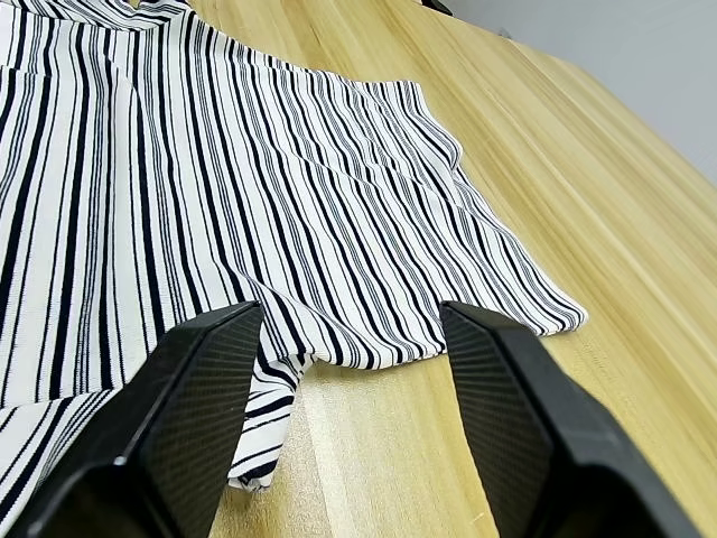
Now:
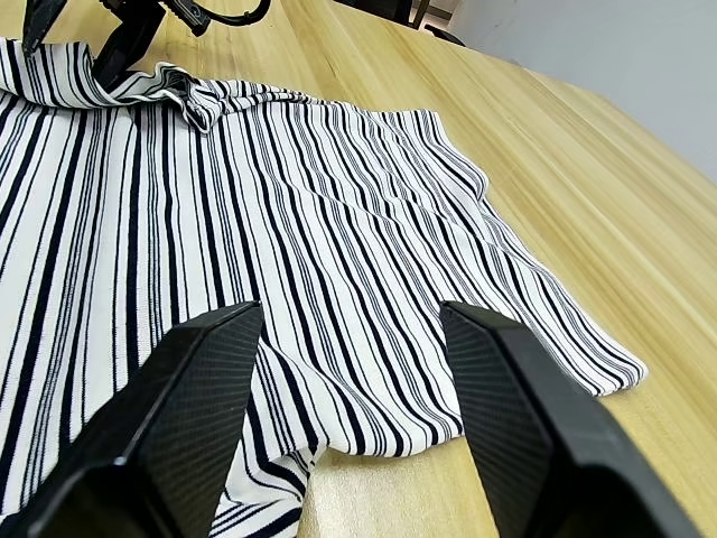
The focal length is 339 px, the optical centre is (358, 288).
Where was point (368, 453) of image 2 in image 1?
[345, 364]
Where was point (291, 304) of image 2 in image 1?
[282, 254]
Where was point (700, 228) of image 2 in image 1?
[662, 199]
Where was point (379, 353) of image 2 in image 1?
[357, 295]
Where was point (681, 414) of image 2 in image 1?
[615, 352]
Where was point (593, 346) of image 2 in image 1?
[543, 296]
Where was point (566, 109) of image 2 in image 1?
[546, 82]
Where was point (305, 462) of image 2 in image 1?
[295, 370]
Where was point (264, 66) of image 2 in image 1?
[251, 33]
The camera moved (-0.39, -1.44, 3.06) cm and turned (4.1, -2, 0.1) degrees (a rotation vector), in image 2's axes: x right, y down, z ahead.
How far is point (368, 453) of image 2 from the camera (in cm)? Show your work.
Same point in image 1: (345, 364)
Lens distortion: small
Without the rotation = (345, 364) rotated by (-4.1, 2, -0.1) degrees = (357, 390)
Parallax in y = 390 - 453 = -63 px
Pixels from centre = 390 - 288 = 102 px
Depth = (focal length * move down - pixels from centre * move ahead) / parallax = (339 * (-1.44) - 102 * 3.06) / (-63) = (-488.16 - 312.12) / (-63) = -800.28 / (-63) = 12.7 cm
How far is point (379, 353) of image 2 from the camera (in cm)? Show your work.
Same point in image 1: (357, 295)
Lens distortion: small
Without the rotation = (357, 295) rotated by (-4.1, 2, -0.1) degrees = (369, 319)
Parallax in y = 319 - 353 = -34 px
Pixels from centre = 319 - 288 = 31 px
Depth = (focal length * move down - pixels from centre * move ahead) / parallax = (339 * (-1.44) - 31 * 3.06) / (-34) = (-488.16 - 94.86) / (-34) = -583.02 / (-34) = 17.1 cm
